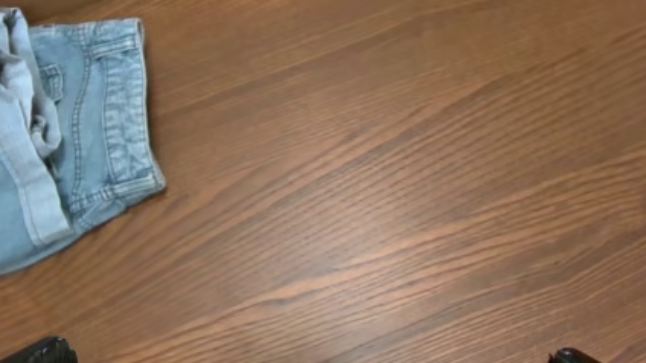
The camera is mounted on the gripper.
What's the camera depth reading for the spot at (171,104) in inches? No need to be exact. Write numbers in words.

Twenty inches

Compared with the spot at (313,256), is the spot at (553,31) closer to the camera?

No

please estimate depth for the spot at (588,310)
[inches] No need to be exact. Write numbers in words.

Eighteen inches

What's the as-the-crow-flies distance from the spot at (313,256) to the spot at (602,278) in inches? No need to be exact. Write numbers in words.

Eleven inches

